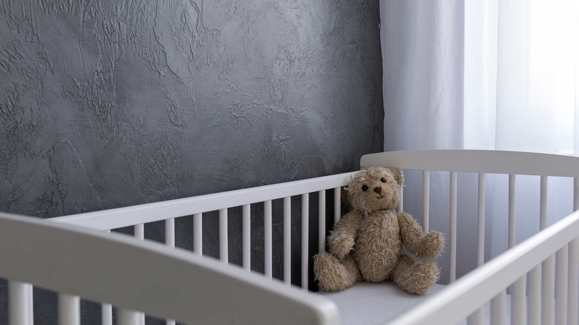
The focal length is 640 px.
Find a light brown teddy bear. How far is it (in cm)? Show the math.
Pixel: (377, 239)
Edge pixels: (368, 168), (383, 279)
Apparent size = sqrt((383 - 368)**2 + (279 - 168)**2) = 112 px
Actual size ~ 30.5 cm
Depth = focal length * actual size / apparent size = 640 * 30.5 / 112 = 174.3 cm
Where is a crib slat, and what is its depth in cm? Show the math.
Pixel: (453, 229)
Edge pixels: (451, 282), (453, 172)
Apparent size = sqrt((453 - 451)**2 + (282 - 172)**2) = 110 px
Actual size ~ 31.2 cm
Depth = focal length * actual size / apparent size = 640 * 31.2 / 110 = 181.5 cm
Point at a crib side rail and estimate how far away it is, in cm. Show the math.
Pixel: (200, 204)
Edge pixels: (52, 220), (348, 178)
Apparent size = sqrt((348 - 52)**2 + (220 - 178)**2) = 299 px
Actual size ~ 63.4 cm
Depth = focal length * actual size / apparent size = 640 * 63.4 / 299 = 135.7 cm
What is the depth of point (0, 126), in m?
1.186
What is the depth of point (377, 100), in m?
2.100
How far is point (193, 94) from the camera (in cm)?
146.7
